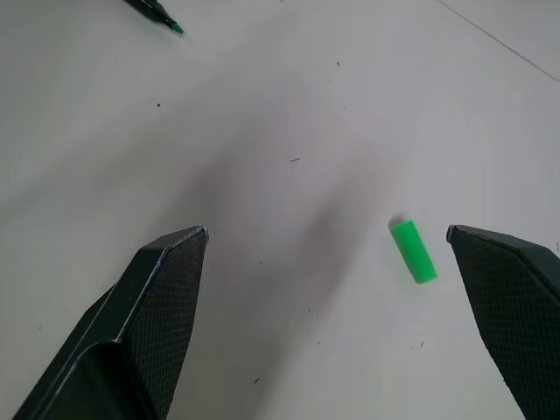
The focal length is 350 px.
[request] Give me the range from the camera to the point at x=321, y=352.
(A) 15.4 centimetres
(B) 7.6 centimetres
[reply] (A) 15.4 centimetres
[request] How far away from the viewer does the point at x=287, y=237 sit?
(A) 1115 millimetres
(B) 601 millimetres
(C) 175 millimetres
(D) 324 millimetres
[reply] (C) 175 millimetres
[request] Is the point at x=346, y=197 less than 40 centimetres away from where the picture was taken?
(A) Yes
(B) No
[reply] (A) Yes
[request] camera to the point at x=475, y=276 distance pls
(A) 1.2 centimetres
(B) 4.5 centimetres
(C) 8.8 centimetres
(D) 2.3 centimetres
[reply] (C) 8.8 centimetres
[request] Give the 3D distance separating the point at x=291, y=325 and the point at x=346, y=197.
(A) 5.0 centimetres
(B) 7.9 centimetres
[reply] (B) 7.9 centimetres
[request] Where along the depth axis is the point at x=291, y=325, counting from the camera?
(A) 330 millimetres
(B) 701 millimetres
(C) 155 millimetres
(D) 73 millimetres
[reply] (C) 155 millimetres
